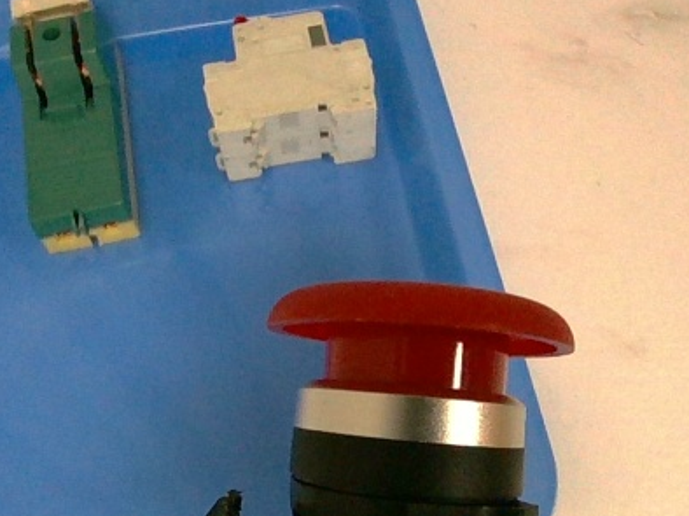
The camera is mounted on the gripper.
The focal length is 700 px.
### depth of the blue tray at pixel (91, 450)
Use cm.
Maybe 28.6 centimetres.

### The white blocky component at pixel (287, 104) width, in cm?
Best guess: 7.4 centimetres.

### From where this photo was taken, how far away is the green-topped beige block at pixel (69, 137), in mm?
Around 313 millimetres.

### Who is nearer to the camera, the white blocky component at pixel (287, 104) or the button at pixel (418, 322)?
The button sits closer.

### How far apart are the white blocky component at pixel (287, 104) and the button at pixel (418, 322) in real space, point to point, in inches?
About 9.9 inches, straight-line.

